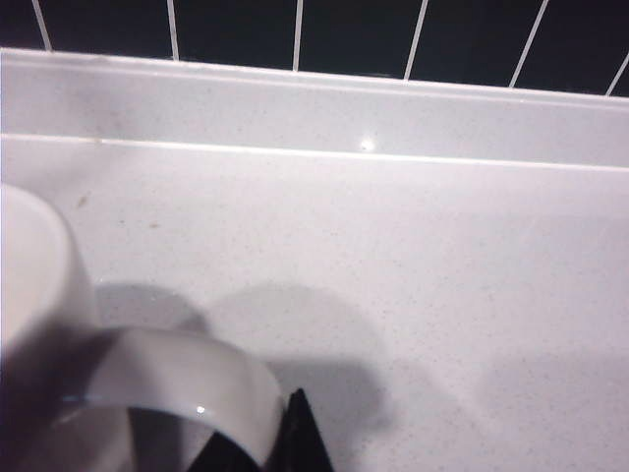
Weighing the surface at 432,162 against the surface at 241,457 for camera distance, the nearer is the surface at 241,457.
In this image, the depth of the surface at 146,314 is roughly 21.2cm.
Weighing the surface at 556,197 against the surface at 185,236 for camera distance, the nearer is the surface at 185,236.
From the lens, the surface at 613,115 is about 33.3cm away.
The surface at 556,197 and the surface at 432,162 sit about 9.1cm from each other.
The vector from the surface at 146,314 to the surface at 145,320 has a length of 0.3cm.
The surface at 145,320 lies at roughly 20.9cm from the camera.
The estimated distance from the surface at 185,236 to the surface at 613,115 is 31.8cm.
